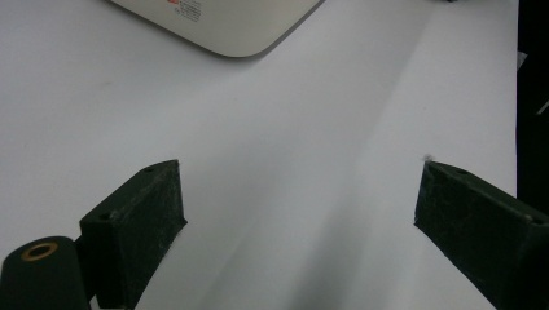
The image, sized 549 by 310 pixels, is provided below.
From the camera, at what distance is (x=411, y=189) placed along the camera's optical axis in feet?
0.541

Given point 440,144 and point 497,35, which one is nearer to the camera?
point 440,144

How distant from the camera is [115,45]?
19.8 cm

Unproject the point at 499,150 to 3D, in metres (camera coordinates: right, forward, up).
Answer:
(0.154, 0.192, 0.003)

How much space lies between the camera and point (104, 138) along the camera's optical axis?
0.156m

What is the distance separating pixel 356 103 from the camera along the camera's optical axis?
0.198m

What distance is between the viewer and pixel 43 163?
144mm

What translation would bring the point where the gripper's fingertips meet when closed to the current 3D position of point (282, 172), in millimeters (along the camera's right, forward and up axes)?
(-5, 46, -2)

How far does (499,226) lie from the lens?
0.217ft

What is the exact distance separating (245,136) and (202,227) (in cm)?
6.0

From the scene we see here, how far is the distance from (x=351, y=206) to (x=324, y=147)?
39 millimetres

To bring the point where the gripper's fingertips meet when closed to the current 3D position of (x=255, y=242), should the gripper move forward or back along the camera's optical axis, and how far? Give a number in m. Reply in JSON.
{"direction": "forward", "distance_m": 0.023}

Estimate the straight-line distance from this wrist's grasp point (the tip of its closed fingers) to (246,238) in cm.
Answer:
4.7

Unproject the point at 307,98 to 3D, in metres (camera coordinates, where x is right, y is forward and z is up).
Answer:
(0.023, 0.195, 0.039)

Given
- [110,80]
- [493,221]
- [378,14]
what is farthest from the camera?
[378,14]

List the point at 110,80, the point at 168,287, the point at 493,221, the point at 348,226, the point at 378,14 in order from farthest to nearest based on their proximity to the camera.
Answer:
the point at 378,14 > the point at 110,80 > the point at 348,226 > the point at 168,287 > the point at 493,221

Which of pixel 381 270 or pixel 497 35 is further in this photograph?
pixel 497 35

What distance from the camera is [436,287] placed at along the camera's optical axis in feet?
0.444

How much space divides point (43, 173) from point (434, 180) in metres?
0.175

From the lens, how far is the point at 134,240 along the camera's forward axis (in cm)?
6.6

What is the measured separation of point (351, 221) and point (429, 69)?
0.162 metres

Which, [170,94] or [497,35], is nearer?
[170,94]

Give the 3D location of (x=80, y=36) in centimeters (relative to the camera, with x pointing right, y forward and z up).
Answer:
(-13.8, 19.8, 8.4)

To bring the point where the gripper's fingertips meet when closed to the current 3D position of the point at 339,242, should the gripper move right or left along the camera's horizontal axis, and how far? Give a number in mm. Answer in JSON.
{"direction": "right", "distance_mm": 23}

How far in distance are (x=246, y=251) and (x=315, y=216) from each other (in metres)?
0.040

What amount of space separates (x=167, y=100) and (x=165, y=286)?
110mm

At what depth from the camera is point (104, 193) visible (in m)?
0.140
